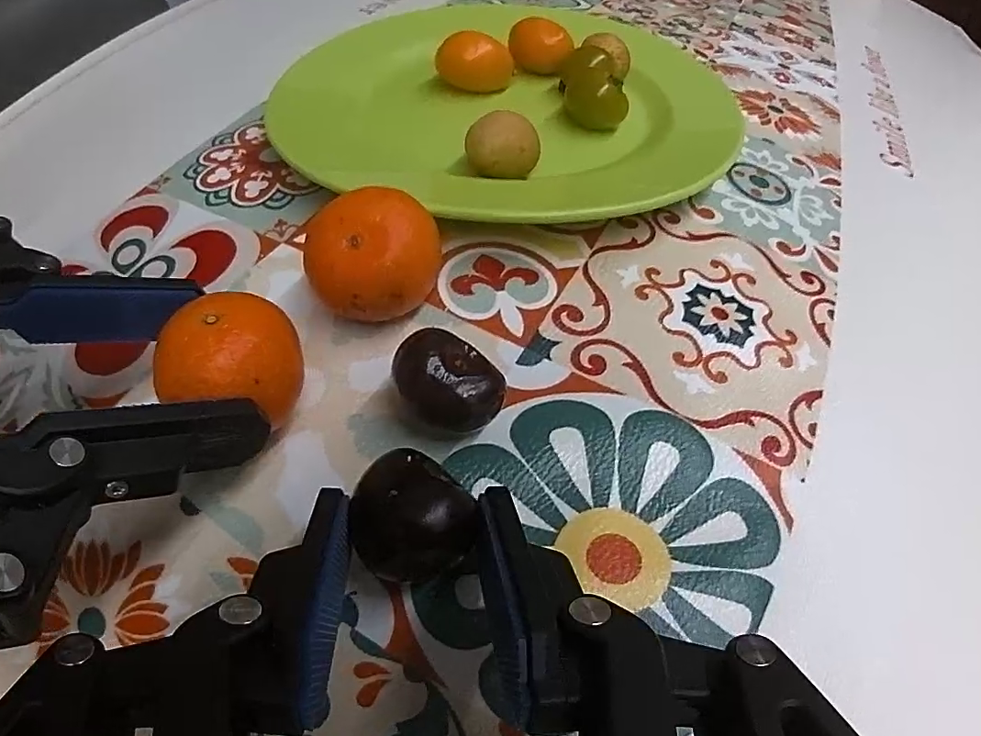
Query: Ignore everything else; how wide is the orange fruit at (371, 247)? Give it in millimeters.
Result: 39 millimeters.
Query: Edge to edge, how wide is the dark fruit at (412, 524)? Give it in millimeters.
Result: 26 millimeters.
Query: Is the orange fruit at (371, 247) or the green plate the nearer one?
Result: The orange fruit.
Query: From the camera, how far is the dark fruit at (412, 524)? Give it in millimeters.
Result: 104 millimeters.
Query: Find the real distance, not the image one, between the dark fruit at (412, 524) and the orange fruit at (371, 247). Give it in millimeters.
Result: 78 millimeters.
